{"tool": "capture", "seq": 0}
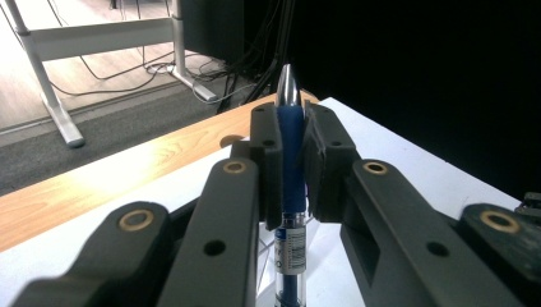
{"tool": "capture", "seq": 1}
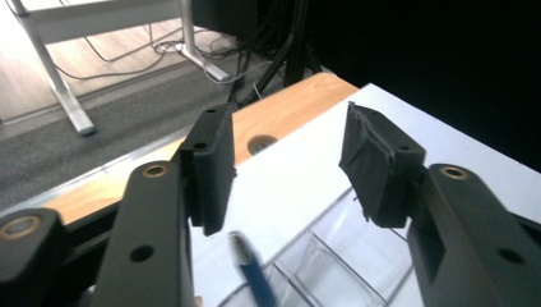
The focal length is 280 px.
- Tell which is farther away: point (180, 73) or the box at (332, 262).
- Point (180, 73) is further away.
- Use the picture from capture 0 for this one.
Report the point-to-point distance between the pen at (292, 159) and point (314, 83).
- Approximately 1.38 m.
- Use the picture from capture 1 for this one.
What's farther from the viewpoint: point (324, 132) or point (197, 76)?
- Point (197, 76) is the farther one.
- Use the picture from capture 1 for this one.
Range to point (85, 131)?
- It's about 1.20 m away.
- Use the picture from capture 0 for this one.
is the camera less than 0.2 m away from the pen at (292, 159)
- yep
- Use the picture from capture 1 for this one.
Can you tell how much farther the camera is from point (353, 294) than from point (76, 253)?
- It's 0.18 m deeper.
